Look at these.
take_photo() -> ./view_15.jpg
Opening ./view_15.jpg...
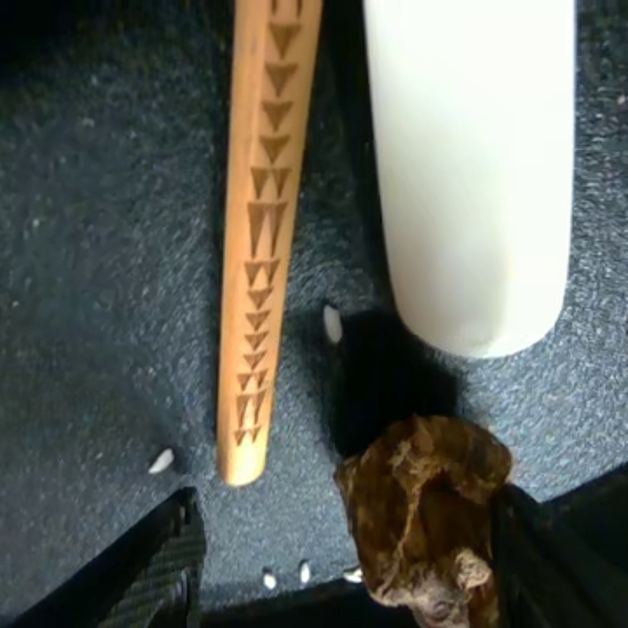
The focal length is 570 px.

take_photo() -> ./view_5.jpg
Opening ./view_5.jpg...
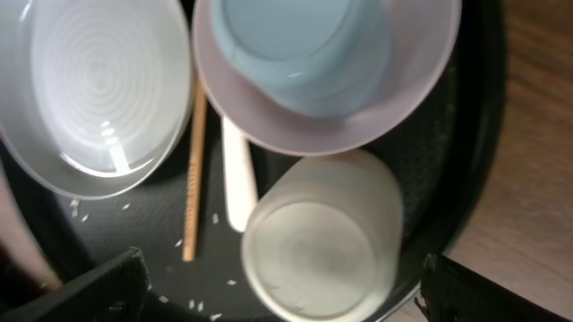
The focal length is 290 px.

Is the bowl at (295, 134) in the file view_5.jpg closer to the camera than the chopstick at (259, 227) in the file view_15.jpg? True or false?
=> False.
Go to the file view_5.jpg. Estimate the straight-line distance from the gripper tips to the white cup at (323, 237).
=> 1.8cm.
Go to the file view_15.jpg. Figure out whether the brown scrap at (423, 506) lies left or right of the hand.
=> Right.
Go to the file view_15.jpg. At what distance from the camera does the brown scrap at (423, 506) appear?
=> 9.1cm.
